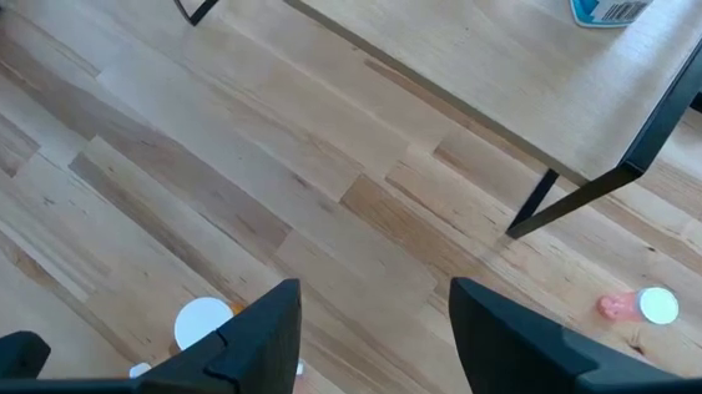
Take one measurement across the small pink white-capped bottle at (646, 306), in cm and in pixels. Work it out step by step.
Actual size ≈ 6.4 cm
Edge pixels: (597, 306), (677, 306)
Size in the image = 677 − 597 = 80 px
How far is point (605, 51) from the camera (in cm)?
24.1
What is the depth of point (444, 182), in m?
0.380
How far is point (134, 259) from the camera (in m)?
0.379
